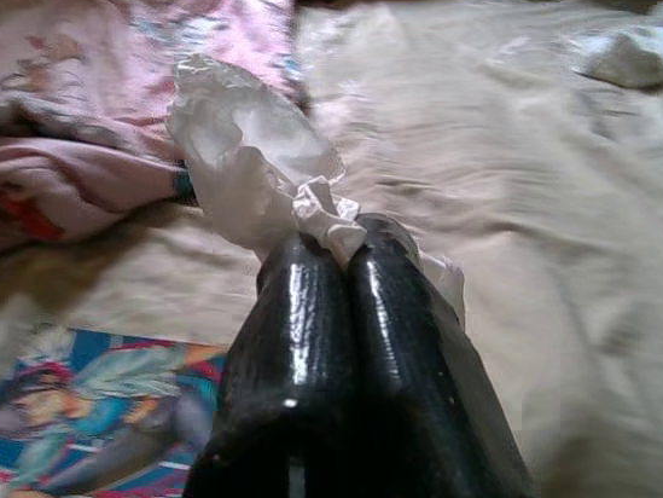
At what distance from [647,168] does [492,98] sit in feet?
0.590

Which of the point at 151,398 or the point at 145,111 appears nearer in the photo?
the point at 151,398

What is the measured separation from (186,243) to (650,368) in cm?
32.3

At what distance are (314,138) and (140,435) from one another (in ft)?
0.679

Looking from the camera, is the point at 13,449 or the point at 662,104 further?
the point at 662,104

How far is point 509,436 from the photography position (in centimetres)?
6.2

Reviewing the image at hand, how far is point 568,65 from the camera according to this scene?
0.568 meters

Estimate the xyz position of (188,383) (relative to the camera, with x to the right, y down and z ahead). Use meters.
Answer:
(-0.081, 0.077, 0.272)

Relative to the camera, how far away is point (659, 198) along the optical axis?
1.214 feet

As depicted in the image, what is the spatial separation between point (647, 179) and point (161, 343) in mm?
391

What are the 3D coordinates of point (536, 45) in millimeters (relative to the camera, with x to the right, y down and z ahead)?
(265, -263, 624)

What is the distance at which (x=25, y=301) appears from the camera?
0.348 m

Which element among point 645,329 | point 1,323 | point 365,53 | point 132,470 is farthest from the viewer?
point 365,53

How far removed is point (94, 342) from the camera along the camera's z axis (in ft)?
1.004

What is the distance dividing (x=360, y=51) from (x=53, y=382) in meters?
0.571

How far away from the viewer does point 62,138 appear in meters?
0.401

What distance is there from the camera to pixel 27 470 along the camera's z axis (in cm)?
24.2

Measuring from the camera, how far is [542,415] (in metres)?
0.228

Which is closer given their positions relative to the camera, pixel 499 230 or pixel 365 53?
pixel 499 230

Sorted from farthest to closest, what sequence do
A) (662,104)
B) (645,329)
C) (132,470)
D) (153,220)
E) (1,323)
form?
1. (662,104)
2. (153,220)
3. (1,323)
4. (645,329)
5. (132,470)

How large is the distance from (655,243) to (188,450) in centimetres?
32.8

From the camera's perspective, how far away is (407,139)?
1.562ft

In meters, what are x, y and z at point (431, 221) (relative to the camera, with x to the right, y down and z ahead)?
(0.078, -0.021, 0.377)
